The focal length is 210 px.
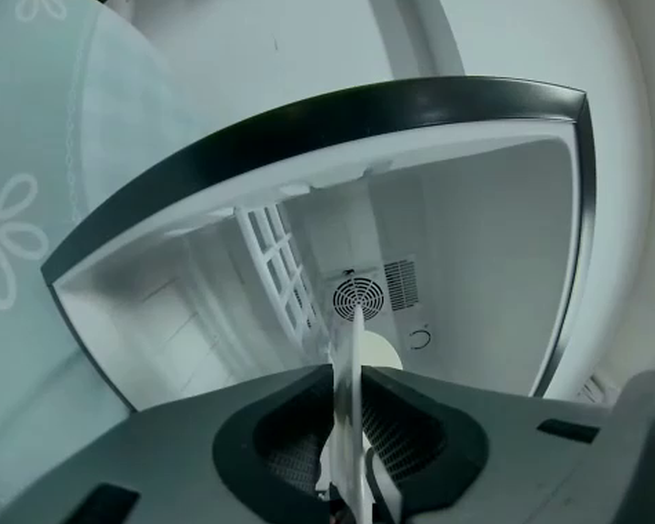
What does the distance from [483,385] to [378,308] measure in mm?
184

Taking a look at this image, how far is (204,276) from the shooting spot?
31.3cm

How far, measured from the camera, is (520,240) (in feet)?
0.368

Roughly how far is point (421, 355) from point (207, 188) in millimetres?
412

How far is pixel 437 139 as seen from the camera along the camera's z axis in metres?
0.067

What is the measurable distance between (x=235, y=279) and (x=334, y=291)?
0.157 metres

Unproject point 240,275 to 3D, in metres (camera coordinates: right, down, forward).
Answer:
(-0.136, 0.020, 0.317)

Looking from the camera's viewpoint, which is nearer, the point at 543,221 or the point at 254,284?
the point at 543,221

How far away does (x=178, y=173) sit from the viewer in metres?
0.074

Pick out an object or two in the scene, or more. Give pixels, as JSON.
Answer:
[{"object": "plate", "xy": [348, 375]}]

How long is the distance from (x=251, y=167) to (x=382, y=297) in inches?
11.03

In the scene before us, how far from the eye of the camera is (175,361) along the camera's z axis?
233 mm

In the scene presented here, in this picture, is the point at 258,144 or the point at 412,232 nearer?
the point at 258,144

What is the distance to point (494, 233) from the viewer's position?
139 mm

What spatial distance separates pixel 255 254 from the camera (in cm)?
12.9

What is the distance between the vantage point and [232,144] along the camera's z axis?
0.232ft

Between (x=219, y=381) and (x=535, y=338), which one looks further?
(x=219, y=381)

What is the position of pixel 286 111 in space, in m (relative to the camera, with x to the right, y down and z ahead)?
(-0.016, -0.055, 0.066)
